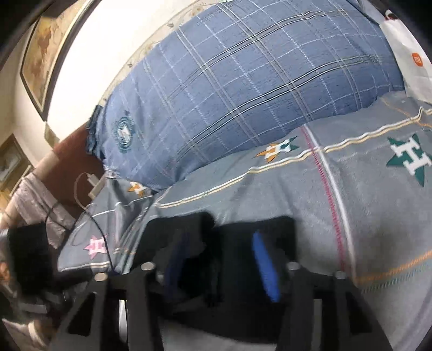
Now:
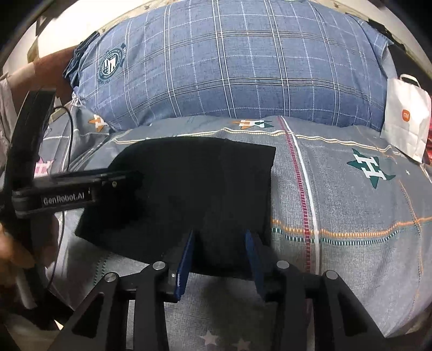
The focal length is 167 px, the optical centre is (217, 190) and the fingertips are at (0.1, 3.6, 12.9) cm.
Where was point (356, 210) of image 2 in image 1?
[403, 233]
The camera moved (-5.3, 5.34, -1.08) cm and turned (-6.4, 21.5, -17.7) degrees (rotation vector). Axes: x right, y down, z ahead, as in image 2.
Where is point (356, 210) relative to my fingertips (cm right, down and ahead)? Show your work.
Match in image 1: (403, 233)
Lens distortion: too large to triangulate
Estimated depth ≈ 15.5 cm
Right of the camera ≈ 17.5 cm
Down from the camera ≈ 2.5 cm
From the fingertips = (right, down, depth) - fingertips = (17.5, 2.5, 15.5) - (0.1, 3.6, 12.9) = (17.4, -1.1, 2.6) cm
Between the fingers? no
